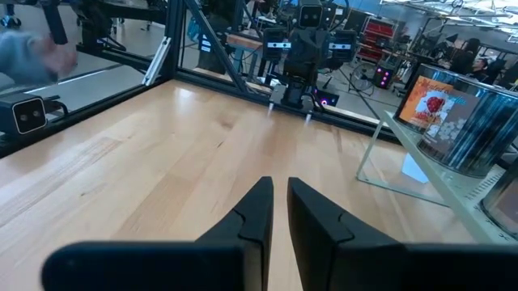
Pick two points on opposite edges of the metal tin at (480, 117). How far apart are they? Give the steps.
Physical size ≈ 9.0 cm
Endpoints: (450, 168), (498, 89)
Apparent size = √((498 − 450)² + (168 − 89)²) = 92 px
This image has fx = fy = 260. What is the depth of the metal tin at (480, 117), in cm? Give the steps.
Depth = focal length × physical size / apparent size = 260 × 9.0 / 92 = 25.4 cm
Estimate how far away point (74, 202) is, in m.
0.294
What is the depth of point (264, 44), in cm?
54.4
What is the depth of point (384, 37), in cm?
402.2
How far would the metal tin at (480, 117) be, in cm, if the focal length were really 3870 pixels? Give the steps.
Depth = focal length × physical size / apparent size = 3870 × 9.0 / 92 = 378.6 cm
